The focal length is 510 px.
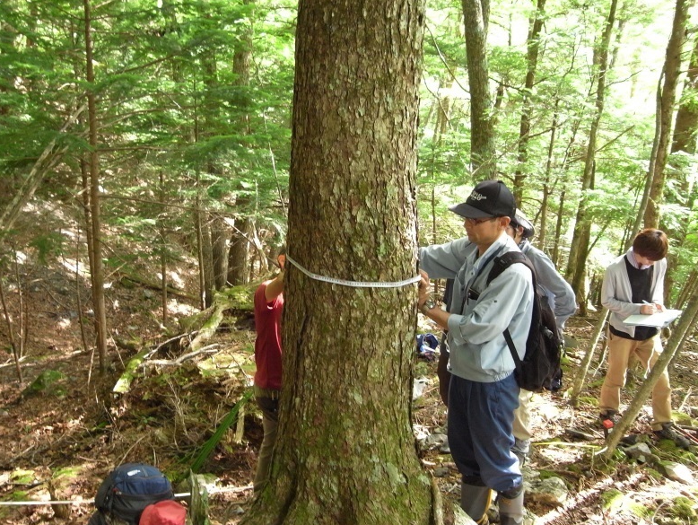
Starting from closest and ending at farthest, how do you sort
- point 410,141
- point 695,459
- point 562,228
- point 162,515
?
point 410,141 < point 162,515 < point 695,459 < point 562,228

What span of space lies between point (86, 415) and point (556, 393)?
6.13 m

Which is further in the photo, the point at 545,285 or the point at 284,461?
the point at 545,285

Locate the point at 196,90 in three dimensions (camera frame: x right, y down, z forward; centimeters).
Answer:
(-234, -266, 787)

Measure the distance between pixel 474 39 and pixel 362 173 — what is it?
577 cm

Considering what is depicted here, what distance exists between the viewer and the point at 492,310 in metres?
2.81

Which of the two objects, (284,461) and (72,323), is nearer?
(284,461)

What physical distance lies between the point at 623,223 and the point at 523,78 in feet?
11.7

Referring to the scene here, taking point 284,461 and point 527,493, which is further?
point 527,493

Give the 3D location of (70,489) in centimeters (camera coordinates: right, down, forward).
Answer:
(-283, 230, 526)

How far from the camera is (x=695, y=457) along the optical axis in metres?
4.45

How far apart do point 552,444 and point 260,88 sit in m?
6.08

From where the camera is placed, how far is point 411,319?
2.72 metres

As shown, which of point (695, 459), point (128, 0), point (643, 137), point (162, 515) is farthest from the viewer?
point (643, 137)

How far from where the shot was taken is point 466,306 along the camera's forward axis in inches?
125

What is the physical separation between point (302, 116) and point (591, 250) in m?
13.0

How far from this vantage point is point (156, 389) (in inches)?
246

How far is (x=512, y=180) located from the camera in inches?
347

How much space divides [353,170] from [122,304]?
41.9 ft

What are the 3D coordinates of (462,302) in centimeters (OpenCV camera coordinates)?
(74, 26, 328)

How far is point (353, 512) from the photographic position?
8.67 ft

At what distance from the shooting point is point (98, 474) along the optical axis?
5.48m

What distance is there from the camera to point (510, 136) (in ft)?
28.0
